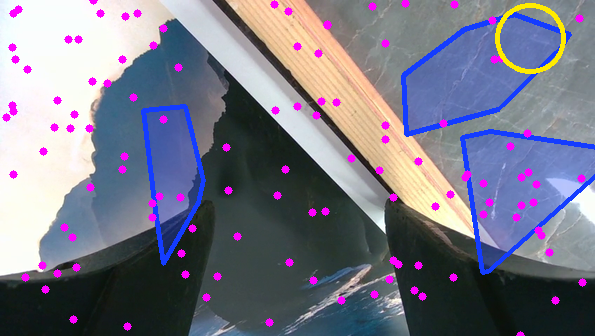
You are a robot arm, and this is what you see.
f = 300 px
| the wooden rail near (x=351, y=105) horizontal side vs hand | right |
